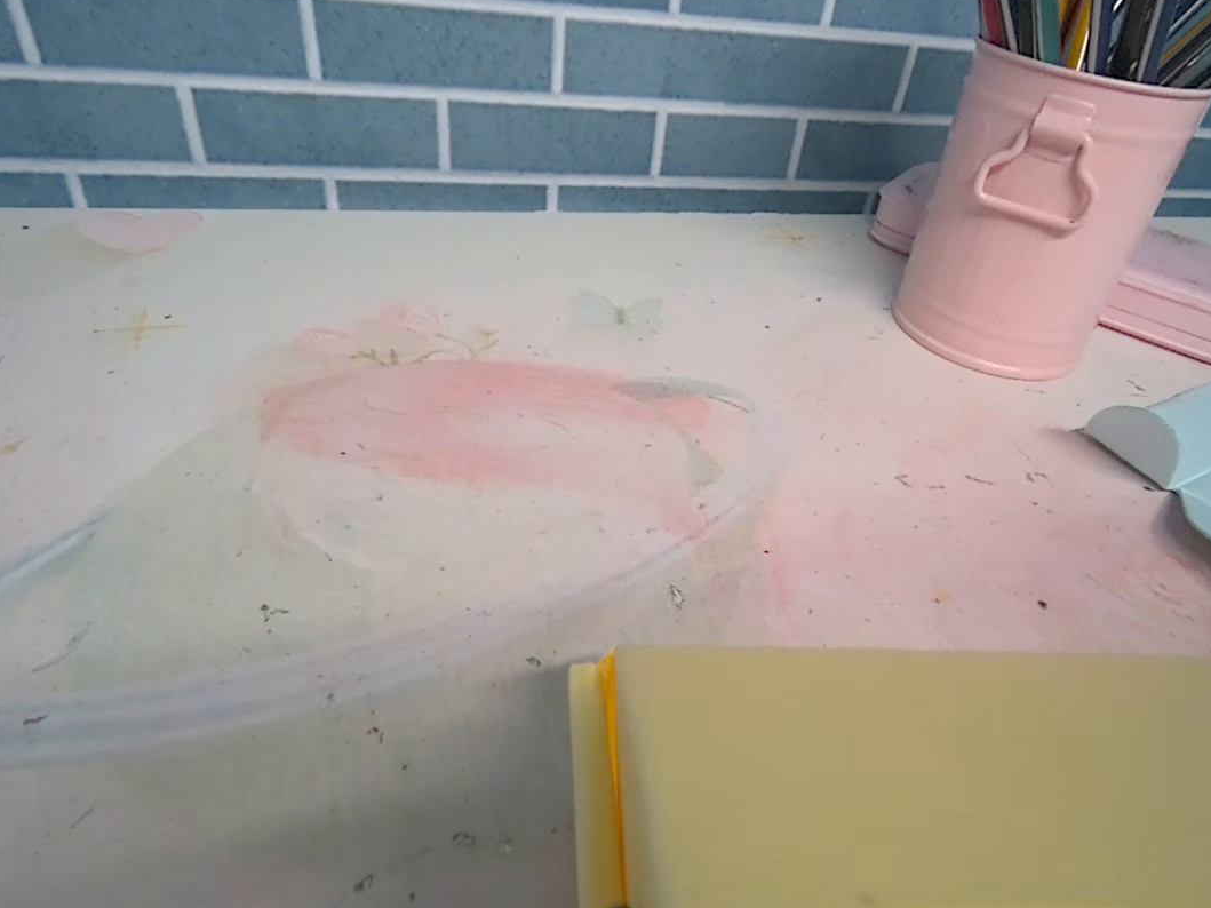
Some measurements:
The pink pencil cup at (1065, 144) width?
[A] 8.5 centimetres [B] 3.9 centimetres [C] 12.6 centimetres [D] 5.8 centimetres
[A]
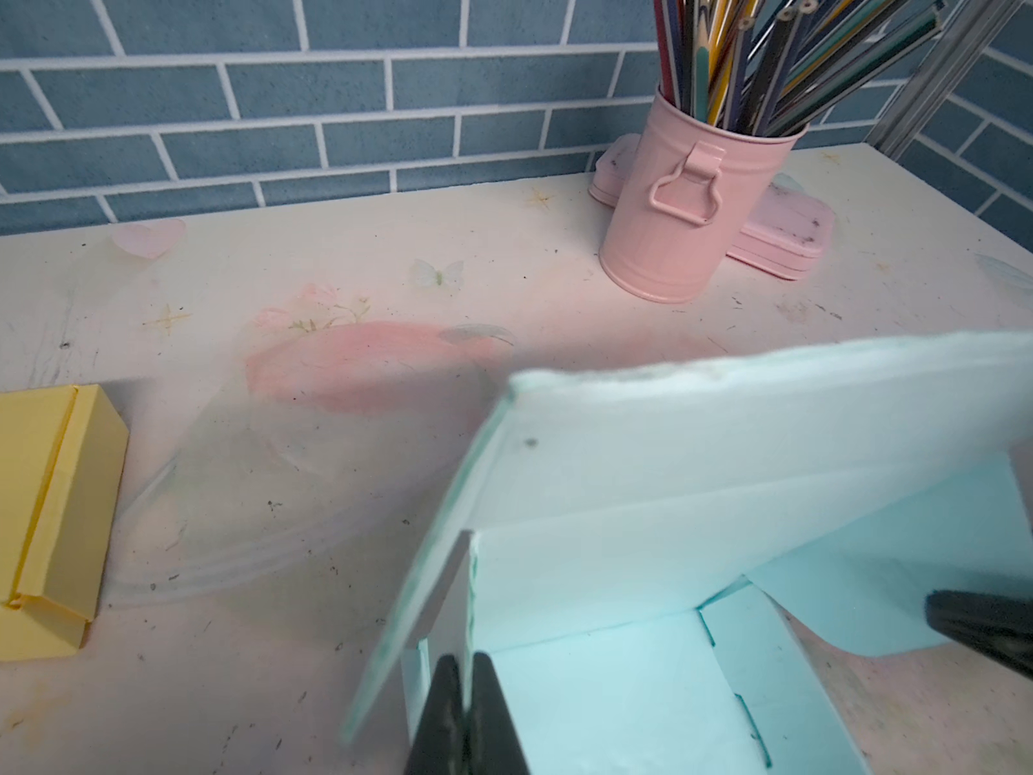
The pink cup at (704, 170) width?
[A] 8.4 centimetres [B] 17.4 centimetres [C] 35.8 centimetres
[A]
